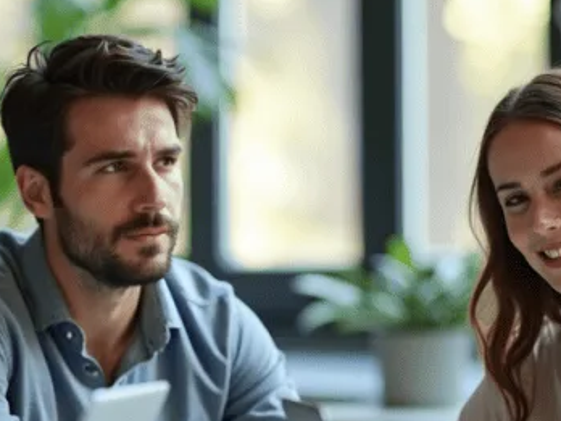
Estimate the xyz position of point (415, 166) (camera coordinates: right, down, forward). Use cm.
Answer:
(34, -11, 457)

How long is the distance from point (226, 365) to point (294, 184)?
2015mm

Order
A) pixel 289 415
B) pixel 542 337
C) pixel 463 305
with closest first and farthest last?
pixel 289 415 → pixel 542 337 → pixel 463 305

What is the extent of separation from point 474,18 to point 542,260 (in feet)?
7.23

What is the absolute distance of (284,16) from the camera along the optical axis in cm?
482

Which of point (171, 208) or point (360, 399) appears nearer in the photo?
point (171, 208)

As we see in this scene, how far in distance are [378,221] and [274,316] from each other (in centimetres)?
40

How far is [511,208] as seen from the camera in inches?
93.7

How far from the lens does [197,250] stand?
15.9ft

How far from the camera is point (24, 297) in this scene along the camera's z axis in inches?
106

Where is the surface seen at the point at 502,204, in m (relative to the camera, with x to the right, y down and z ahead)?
(0.30, -0.01, 2.42)

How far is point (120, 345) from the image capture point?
2753mm

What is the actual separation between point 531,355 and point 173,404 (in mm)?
609

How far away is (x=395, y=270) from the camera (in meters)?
3.90

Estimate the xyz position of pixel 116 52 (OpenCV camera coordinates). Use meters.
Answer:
(-0.26, -0.25, 2.79)

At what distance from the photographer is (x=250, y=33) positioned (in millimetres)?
4877

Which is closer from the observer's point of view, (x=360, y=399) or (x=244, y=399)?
(x=244, y=399)

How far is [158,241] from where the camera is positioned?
270cm

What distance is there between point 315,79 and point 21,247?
2074 millimetres

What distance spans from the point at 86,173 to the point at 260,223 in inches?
81.4

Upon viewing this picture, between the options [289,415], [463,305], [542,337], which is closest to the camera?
[289,415]

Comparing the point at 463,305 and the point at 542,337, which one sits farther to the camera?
the point at 463,305

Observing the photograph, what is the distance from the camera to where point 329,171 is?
472cm
